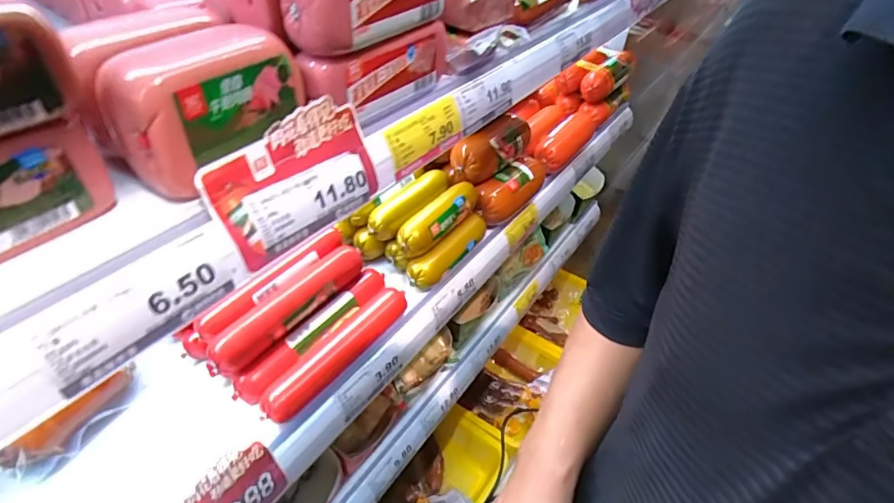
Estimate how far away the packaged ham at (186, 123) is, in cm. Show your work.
Endpoints: (128, 165), (277, 36)
Actual size: about 11.2 cm
Size in the image = sqrt((277 - 128)^2 + (165 - 36)^2) = 197 px
Focal length: about 490 px
Distance = focal length * actual size / size in the image = 490 * 11.2 / 197 = 27.9 cm
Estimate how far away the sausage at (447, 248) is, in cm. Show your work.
Endpoints: (410, 282), (486, 223)
Actual size: about 11.8 cm
Size in the image = sqrt((486 - 410)^2 + (282 - 223)^2) = 96 px
Distance = focal length * actual size / size in the image = 490 * 11.8 / 96 = 60.2 cm
